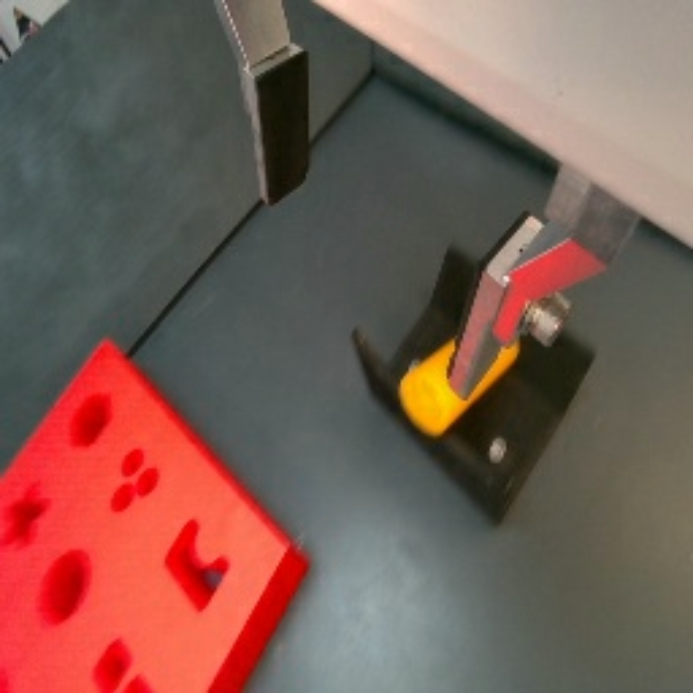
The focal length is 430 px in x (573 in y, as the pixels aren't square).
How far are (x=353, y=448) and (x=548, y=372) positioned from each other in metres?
0.149

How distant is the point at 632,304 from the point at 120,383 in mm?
409

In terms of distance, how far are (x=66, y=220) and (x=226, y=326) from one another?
6.41 inches

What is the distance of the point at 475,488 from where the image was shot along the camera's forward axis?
0.274 metres

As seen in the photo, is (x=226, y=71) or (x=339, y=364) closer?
(x=339, y=364)

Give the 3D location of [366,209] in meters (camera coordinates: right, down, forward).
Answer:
(0.028, -0.104, 0.420)

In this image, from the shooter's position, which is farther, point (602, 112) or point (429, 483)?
point (429, 483)

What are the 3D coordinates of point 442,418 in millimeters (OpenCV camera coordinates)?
(61, 30, 246)

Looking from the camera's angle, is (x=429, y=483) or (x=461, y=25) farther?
(x=429, y=483)

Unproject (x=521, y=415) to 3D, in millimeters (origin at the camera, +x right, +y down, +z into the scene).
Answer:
(132, 36, 304)

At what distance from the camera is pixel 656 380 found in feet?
0.975

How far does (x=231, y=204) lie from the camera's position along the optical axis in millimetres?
440

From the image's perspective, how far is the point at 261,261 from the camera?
42.8 cm

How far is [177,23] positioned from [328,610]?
0.418 meters

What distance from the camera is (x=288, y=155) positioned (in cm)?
15.7

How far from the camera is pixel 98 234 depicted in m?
0.400

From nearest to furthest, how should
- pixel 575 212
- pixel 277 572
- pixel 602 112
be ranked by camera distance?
pixel 602 112
pixel 575 212
pixel 277 572

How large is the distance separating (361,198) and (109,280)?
0.253 meters

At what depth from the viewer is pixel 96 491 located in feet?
1.040

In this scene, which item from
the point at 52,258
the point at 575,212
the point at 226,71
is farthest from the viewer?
the point at 226,71

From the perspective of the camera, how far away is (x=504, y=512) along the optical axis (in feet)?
0.916

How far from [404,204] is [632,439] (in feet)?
0.783

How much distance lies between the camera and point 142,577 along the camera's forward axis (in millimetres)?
283
